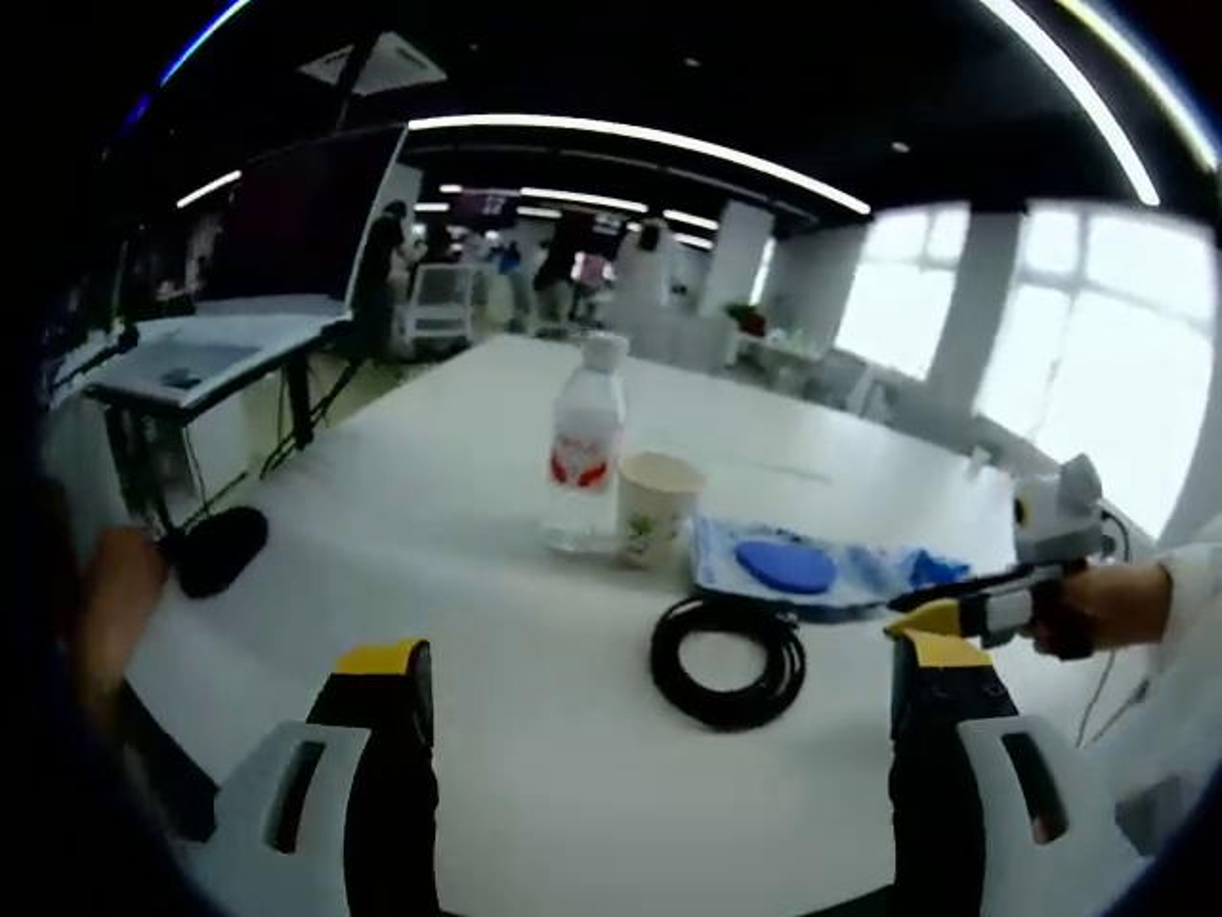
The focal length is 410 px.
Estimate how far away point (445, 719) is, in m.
0.172
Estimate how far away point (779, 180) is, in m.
4.113
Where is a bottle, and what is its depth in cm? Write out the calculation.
Pixel: (592, 409)
Endpoints: (552, 438), (619, 446)
Span in pixels = sqrt((619 - 552)**2 + (446 - 438)**2) = 67 px
True span ~ 5.0 cm
Distance = focal length * true span / span in pixels = 410 * 5.0 / 67 = 30.6 cm
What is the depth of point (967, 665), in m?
0.070
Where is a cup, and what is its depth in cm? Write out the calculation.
Pixel: (659, 486)
Endpoints: (658, 565), (662, 454)
Span in pixels = sqrt((662 - 658)**2 + (565 - 454)**2) = 111 px
True span ~ 9.5 cm
Distance = focal length * true span / span in pixels = 410 * 9.5 / 111 = 35.1 cm
